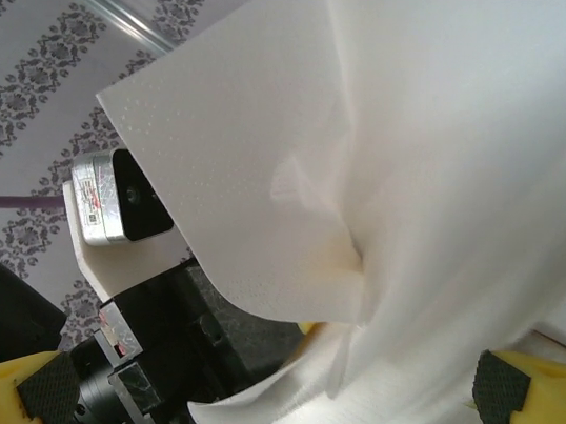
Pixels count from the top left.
### What's the depth to the spot at x=79, y=143?
A. 1356mm
B. 671mm
C. 954mm
D. 1928mm
B

### Tell me the distance between the camera and the spot at x=101, y=173.
A. 392mm
B. 584mm
C. 262mm
D. 176mm
D

### How far off is the spot at x=19, y=266 from whoever took this picture?
A. 282mm
B. 1280mm
C. 2729mm
D. 601mm
D

### What's the camera's distance to the spot at x=3, y=417?
A. 44mm
B. 69mm
C. 107mm
D. 168mm
B

### Let me know the depth of the spot at x=24, y=173.
A. 1009mm
B. 632mm
B

### What's the distance to the spot at x=27, y=78 from the camera position?
A. 1353mm
B. 656mm
B

### depth from camera for the spot at x=68, y=79
A. 395mm
B. 683mm
C. 2045mm
D. 1182mm
B

### What distance is there between the spot at x=27, y=78 and the spot at x=19, y=266?
A. 155mm
B. 592mm
C. 303mm
D. 79mm
C

